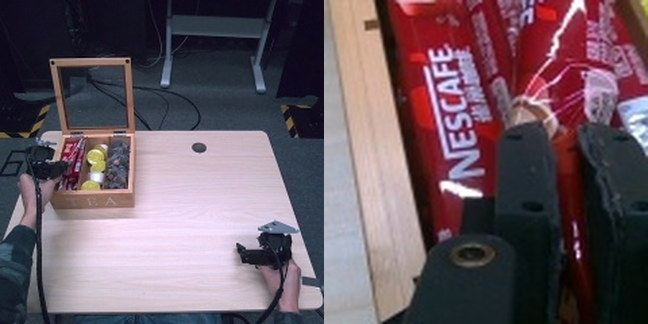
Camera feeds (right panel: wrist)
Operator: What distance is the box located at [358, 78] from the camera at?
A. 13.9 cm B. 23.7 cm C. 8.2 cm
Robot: A.
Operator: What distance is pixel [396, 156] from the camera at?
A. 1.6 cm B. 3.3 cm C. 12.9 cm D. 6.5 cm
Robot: C.
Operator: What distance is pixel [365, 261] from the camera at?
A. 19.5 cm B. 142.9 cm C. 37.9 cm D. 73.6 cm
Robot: A.
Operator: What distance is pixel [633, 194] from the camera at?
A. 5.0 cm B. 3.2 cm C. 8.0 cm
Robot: C.
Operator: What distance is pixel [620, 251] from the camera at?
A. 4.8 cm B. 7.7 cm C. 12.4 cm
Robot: B.
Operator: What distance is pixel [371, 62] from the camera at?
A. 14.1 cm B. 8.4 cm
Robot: A.
